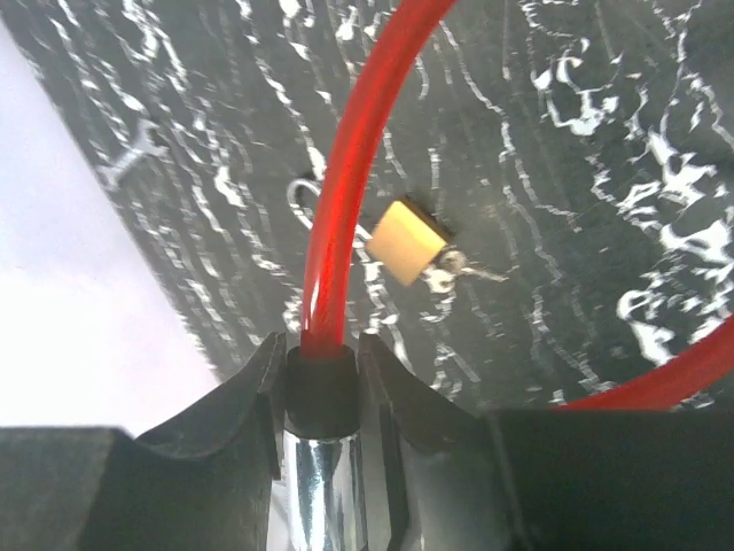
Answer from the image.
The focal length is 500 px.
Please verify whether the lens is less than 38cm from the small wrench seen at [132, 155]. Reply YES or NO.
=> NO
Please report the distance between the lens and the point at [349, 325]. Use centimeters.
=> Roughly 46.2cm.
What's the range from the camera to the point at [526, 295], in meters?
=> The depth is 0.330m.
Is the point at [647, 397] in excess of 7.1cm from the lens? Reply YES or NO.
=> YES
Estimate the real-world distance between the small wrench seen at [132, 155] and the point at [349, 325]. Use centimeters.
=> Close to 30.7cm.
